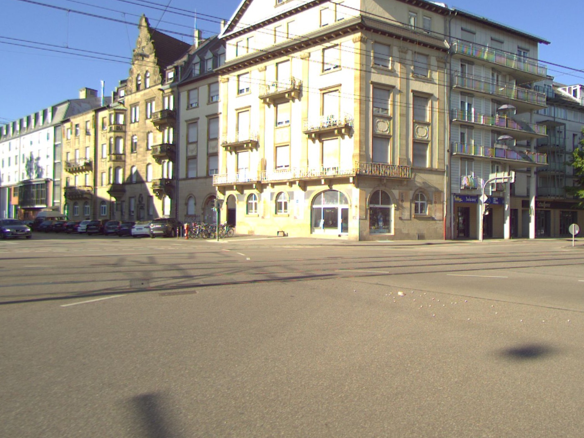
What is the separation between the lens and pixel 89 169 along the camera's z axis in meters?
57.5

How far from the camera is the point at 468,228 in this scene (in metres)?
40.4

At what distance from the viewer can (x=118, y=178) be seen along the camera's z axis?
52.8 m

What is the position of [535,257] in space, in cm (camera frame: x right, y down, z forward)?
(839, 127, 1354)

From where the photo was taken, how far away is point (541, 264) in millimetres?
11531

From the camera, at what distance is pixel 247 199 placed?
38321 millimetres

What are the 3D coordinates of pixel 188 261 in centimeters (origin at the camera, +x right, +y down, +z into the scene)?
(-298, 118, 1226)

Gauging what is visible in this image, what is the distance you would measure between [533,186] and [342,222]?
25841 millimetres

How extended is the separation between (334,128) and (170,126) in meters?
22.7

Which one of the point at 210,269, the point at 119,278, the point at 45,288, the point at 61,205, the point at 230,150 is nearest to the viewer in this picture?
the point at 45,288

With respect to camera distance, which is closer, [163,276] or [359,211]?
[163,276]

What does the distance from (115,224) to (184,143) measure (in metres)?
10.4

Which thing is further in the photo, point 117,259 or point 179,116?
point 179,116

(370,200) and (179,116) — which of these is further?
(179,116)

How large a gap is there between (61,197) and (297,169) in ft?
153

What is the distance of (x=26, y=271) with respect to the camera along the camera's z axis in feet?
33.7

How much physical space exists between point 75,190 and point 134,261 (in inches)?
2058

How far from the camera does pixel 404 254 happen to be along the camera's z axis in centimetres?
1482

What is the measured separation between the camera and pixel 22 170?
2986 inches

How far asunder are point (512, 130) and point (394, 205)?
16715 mm

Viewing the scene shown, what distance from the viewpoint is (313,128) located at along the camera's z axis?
32079mm

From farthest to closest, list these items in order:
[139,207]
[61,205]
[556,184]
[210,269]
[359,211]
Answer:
1. [61,205]
2. [139,207]
3. [556,184]
4. [359,211]
5. [210,269]

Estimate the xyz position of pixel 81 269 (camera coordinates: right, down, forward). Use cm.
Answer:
(-513, 119, 1056)
